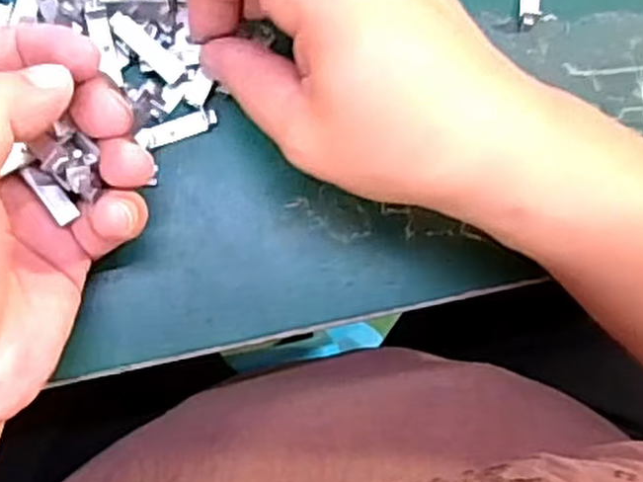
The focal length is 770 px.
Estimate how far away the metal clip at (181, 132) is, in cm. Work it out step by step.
Edge pixels: (137, 142), (216, 116)
True span: about 2.9 cm
Span in the image = sqrt((216 - 137)^2 + (142 - 116)^2) = 83 px
Depth = focal length * true span / span in the image = 770 * 2.9 / 83 = 26.9 cm
